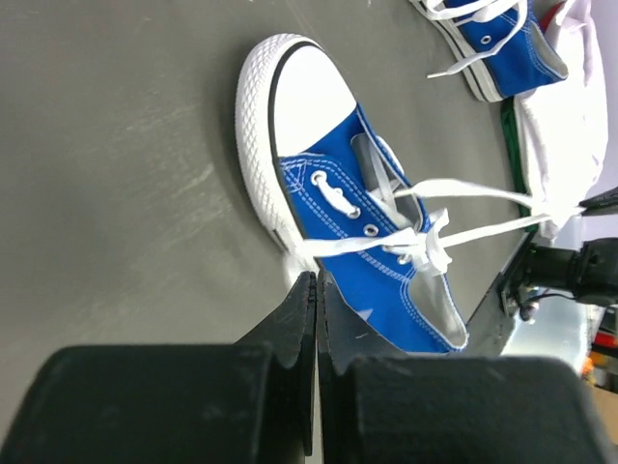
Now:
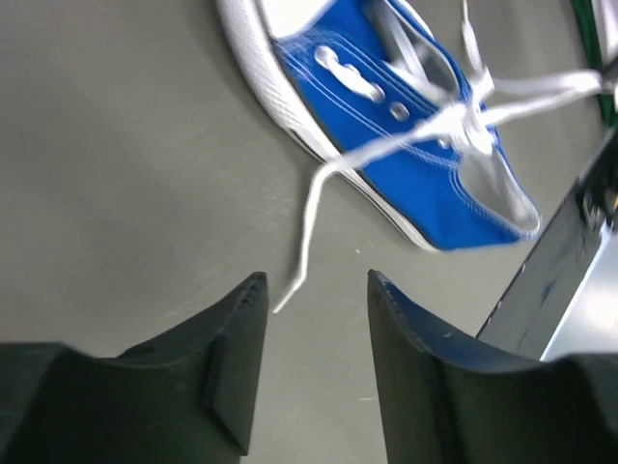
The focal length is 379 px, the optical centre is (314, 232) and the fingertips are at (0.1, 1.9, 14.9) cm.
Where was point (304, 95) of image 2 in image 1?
[293, 205]
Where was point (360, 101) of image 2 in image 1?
[338, 215]
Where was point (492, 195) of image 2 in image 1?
[434, 307]
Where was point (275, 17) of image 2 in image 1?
[282, 141]
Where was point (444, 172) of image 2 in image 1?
[397, 285]
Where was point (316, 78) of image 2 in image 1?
[307, 194]
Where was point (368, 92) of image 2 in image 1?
[347, 210]
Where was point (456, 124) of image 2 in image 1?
[418, 245]
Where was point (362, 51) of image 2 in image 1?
[348, 178]
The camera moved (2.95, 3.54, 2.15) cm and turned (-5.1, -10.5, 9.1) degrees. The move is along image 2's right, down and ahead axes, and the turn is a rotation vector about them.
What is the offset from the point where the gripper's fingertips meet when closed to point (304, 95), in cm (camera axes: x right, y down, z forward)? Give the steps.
In image 1: (293, 205)
Lens distortion: small
Corrected for the turn = (293, 205) rotated by (5.1, 10.5, -9.1) degrees = (356, 169)
Disparity in y = 169 - 95 = 74 px
Pixels from centre = 169 - 232 = -63 px
Depth = (focal length * move down - pixels from centre * move ahead) / disparity = (379 * 3.54 - (-63) * 2.15) / 74 = (1341.66 - (-135.45)) / 74 = 1477.11 / 74 = 20.0 cm
Right of the camera = (x - centre x) * depth / focal length = (304 - 314) * 20.0 / 379 = -0.5 cm
Down from the camera = (y - centre y) * depth / focal length = (95 - 232) * 20.0 / 379 = -7.2 cm
Offset = (right, down, depth) - fingertips = (-0.5, -7.2, 20.0) - (0.1, 1.9, 14.9) = (-0.6, -9.1, 5.1) cm
Would closing now pinch that exact spot? no
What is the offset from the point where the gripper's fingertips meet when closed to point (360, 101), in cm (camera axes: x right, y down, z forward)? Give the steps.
In image 1: (338, 215)
Lens distortion: small
Corrected for the turn = (338, 215) rotated by (5.1, 10.5, -9.1) degrees = (404, 171)
Disparity in y = 171 - 101 = 70 px
Pixels from centre = 171 - 232 = -61 px
Depth = (focal length * move down - pixels from centre * move ahead) / disparity = (379 * 3.54 - (-61) * 2.15) / 70 = (1341.66 - (-131.15)) / 70 = 1472.81 / 70 = 21.0 cm
Right of the camera = (x - centre x) * depth / focal length = (360 - 314) * 21.0 / 379 = 2.5 cm
Down from the camera = (y - centre y) * depth / focal length = (101 - 232) * 21.0 / 379 = -7.3 cm
Offset = (right, down, depth) - fingertips = (2.5, -7.3, 21.0) - (0.1, 1.9, 14.9) = (2.4, -9.2, 6.1) cm
Would closing now pinch that exact spot? no
